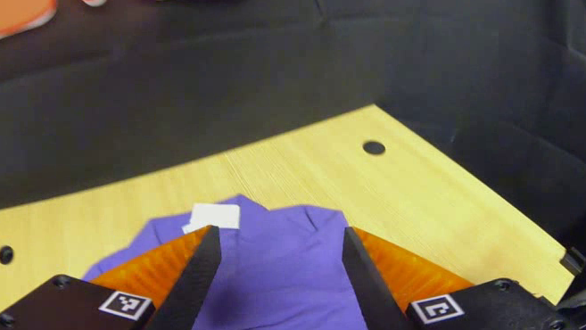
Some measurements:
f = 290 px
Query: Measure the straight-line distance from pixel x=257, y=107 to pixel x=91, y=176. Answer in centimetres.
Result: 37.5 centimetres
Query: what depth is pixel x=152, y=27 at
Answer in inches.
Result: 11.5 inches
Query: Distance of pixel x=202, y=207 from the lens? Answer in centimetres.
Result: 48.2 centimetres
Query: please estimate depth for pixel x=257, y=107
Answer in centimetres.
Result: 53.9 centimetres
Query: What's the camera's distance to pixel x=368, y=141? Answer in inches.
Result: 26.2 inches
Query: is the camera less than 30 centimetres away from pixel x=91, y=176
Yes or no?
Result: No
